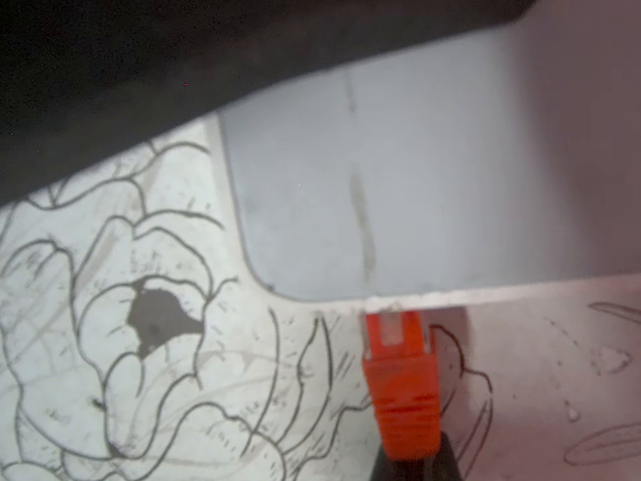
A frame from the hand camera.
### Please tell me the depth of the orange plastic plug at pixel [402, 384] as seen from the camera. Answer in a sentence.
By my estimate, the orange plastic plug at pixel [402, 384] is 0.08 metres from the camera.

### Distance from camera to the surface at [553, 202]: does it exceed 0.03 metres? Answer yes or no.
yes

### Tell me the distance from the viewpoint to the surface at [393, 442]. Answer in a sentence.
Along the camera's viewing axis, the surface at [393, 442] is 0.08 metres out.

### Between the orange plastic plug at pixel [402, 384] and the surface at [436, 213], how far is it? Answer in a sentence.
Between the surface at [436, 213] and the orange plastic plug at pixel [402, 384], the distance is 0.03 metres.

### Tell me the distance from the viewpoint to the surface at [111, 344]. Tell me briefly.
The surface at [111, 344] is at a depth of 0.11 metres.

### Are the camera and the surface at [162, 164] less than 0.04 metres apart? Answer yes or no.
no

